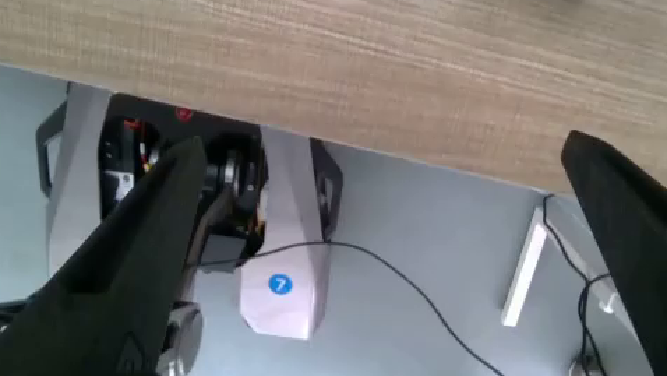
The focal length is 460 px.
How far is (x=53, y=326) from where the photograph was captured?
69 mm

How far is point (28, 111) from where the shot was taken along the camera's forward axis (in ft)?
3.477

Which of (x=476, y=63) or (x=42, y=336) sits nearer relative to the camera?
(x=42, y=336)

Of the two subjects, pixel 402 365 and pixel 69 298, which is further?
pixel 402 365

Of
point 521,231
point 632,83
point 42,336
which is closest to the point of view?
point 42,336

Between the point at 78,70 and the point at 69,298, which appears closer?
the point at 69,298

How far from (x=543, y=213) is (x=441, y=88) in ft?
3.004

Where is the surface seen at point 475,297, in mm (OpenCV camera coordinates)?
(369, 282, 1179)

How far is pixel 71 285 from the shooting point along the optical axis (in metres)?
0.076

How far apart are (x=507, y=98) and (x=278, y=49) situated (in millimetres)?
145

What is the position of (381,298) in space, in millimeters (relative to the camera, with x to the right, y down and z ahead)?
(128, 290, 1205)

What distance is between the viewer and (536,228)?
1080 mm

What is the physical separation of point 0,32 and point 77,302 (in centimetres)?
28.9

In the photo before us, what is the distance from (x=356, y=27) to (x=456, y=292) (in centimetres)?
102.9

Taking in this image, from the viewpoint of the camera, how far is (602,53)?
265 millimetres

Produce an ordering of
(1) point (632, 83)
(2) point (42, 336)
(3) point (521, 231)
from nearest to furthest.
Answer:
(2) point (42, 336) → (1) point (632, 83) → (3) point (521, 231)

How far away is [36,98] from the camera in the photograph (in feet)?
3.439

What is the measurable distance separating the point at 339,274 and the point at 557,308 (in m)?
0.577

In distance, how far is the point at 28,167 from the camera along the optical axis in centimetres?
110.4

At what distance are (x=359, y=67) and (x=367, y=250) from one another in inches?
35.85

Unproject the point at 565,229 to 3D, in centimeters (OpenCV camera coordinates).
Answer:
(51.6, 9.3, 99.4)

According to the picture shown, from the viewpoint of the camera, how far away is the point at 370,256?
116.3 centimetres

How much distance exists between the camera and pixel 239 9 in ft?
0.877
